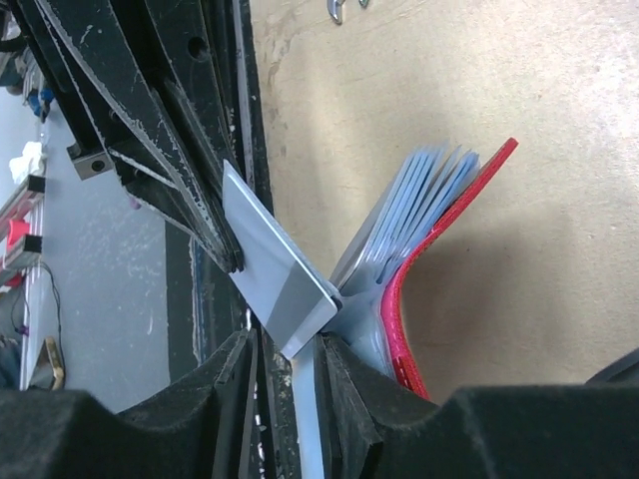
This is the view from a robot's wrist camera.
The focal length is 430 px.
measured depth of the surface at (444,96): 9.6 inches.
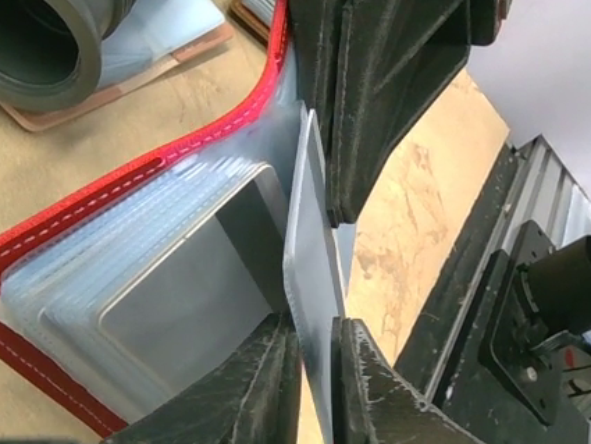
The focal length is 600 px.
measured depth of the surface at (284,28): 6.8 inches.
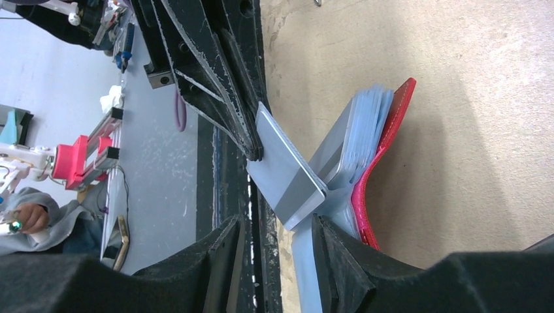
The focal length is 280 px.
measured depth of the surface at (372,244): 4.7 inches.
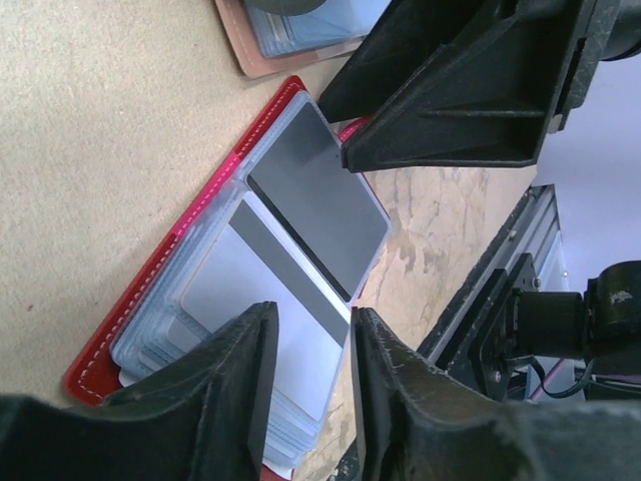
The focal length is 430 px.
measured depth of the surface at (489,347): 14.3 inches.
